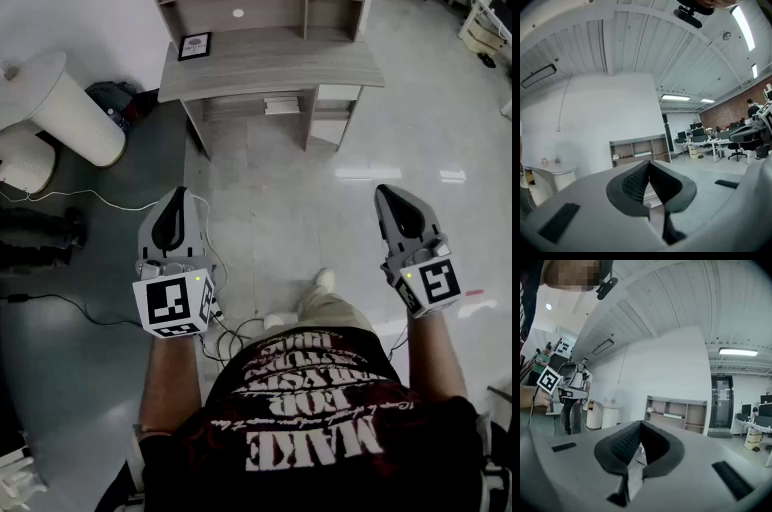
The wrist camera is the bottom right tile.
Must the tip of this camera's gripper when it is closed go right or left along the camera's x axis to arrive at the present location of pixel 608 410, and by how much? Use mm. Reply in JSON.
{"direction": "left", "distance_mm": 625}

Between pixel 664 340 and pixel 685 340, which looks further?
pixel 664 340

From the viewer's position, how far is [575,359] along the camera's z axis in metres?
3.124

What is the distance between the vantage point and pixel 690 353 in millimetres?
1117

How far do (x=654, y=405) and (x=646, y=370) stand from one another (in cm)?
71.3

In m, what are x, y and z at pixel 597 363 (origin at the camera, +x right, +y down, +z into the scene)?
(-2.233, -1.028, 3.002)

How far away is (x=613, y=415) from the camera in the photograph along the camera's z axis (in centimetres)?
120.8

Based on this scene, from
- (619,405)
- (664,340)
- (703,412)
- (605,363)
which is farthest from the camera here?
(605,363)

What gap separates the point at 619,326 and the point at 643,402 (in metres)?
1.892

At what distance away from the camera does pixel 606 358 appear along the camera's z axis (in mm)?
2606

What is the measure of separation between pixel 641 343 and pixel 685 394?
1.576 meters

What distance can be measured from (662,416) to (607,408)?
926mm

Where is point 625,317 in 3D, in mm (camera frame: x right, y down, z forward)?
(-417, -1494, 1243)

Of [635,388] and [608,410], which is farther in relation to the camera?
[635,388]

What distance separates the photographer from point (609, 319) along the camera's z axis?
1.252 meters

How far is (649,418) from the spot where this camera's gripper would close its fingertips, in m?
1.243

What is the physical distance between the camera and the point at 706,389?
2.949 ft

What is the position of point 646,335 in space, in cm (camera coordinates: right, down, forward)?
(1.9, -134.3, 175.1)

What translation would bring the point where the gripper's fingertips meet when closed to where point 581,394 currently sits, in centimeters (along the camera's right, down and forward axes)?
(-23.6, -2.0, 12.4)

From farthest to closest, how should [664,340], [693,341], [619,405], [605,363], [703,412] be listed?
[605,363], [619,405], [664,340], [693,341], [703,412]

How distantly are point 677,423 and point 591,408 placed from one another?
1806 millimetres

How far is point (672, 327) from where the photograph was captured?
1383mm

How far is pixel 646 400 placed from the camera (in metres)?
1.207

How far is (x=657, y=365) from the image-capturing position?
1.394 m

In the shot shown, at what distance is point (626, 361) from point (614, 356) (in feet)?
2.553

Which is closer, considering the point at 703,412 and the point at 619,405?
the point at 703,412

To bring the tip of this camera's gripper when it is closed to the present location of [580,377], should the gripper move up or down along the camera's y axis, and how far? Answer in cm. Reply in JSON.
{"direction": "up", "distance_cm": 19.0}
